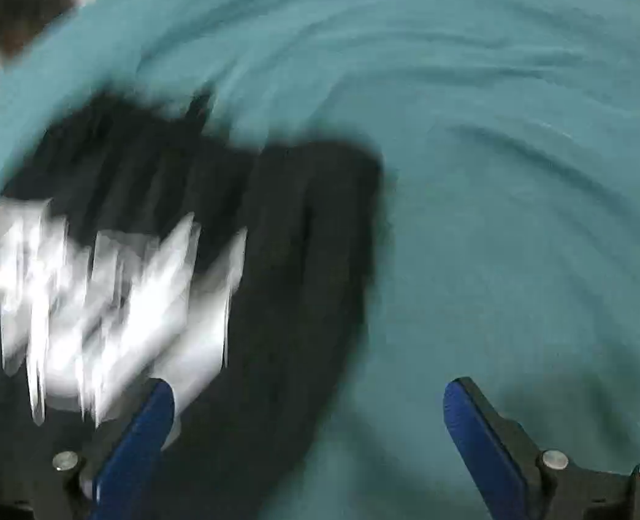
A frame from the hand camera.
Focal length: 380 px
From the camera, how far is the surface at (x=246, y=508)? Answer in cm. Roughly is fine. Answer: about 18 cm
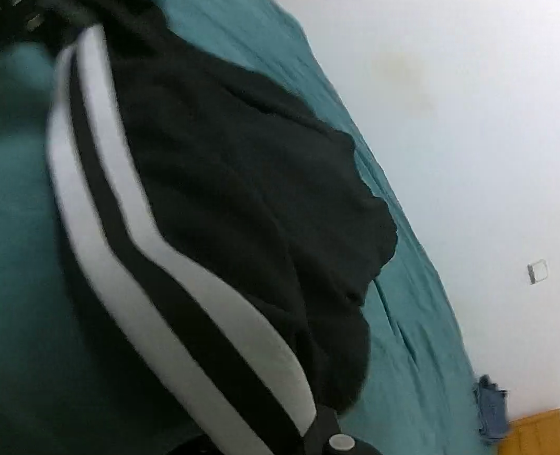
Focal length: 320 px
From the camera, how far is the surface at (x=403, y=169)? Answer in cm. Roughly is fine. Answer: about 102 cm
